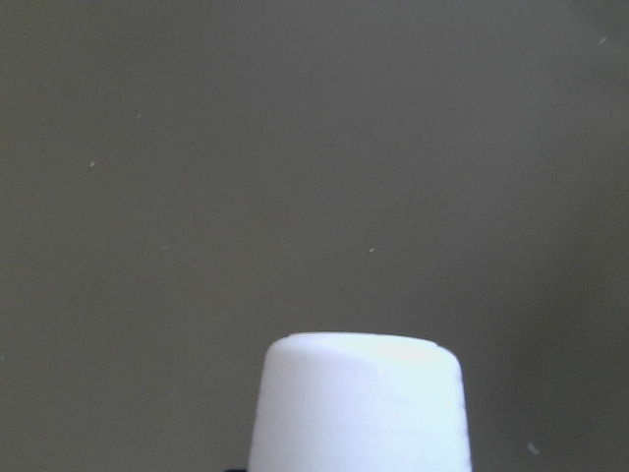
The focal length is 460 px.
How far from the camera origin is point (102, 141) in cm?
24.8

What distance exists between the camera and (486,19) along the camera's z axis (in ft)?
0.873

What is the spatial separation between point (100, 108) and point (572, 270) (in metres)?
0.293

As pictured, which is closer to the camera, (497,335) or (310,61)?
(310,61)

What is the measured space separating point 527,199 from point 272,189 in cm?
15.4

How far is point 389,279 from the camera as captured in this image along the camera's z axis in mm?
271

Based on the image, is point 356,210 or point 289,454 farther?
point 356,210

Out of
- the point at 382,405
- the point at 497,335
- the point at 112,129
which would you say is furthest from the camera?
the point at 497,335

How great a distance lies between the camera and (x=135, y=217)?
0.253 m

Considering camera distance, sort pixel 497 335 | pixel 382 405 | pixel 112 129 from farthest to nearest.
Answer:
1. pixel 497 335
2. pixel 112 129
3. pixel 382 405

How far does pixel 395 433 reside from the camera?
4.09 inches

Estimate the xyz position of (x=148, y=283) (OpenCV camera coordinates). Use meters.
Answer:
(-0.093, 0.025, 0.256)

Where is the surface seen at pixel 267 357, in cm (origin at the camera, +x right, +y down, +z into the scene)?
(-1.3, 3.3, 12.8)

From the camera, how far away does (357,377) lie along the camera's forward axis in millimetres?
100

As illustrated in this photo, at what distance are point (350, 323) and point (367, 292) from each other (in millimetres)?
20

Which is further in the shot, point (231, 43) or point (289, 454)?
point (231, 43)

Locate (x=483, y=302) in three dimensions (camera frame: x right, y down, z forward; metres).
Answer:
(0.102, 0.039, 0.279)

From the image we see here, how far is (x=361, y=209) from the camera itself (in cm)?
26.7

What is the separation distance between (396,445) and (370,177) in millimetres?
183

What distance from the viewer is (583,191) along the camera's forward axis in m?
0.282

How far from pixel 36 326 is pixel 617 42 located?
1.240ft

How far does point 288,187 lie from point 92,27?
134 millimetres

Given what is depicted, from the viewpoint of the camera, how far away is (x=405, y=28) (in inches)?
10.30
